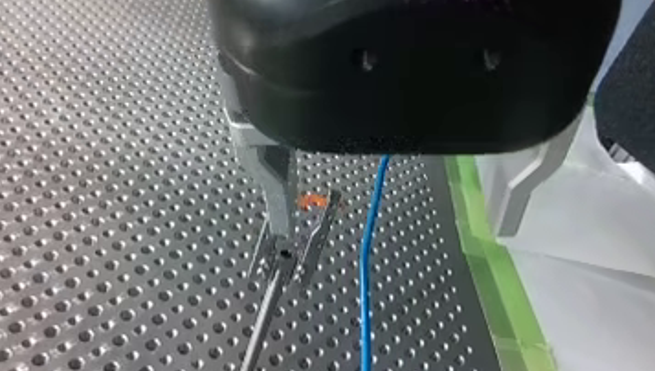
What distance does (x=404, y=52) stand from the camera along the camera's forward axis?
0.08 meters

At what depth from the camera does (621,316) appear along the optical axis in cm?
51.2

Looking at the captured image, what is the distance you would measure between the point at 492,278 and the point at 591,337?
97 millimetres

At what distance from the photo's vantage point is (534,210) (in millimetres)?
618

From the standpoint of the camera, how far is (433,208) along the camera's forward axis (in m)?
0.56

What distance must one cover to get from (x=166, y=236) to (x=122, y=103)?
18.1 cm

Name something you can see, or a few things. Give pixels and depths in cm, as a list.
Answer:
- thin post (259,327): 31.9 cm
- forked clip (314,239): 27.2 cm

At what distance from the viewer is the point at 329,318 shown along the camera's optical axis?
1.369ft

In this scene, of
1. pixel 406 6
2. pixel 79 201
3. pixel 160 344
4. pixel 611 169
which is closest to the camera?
pixel 406 6

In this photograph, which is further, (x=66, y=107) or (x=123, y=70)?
(x=123, y=70)

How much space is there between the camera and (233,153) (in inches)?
21.18

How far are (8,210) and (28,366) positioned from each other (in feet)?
0.45

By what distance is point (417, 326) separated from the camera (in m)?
0.43

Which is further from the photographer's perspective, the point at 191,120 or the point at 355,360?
the point at 191,120

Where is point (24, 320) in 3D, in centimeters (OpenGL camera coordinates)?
(-18.6, -8.3, -35.1)

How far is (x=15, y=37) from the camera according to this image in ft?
1.92

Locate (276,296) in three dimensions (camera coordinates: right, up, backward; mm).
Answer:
(-28, -60, -301)

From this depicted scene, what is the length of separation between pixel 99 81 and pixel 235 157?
161 millimetres
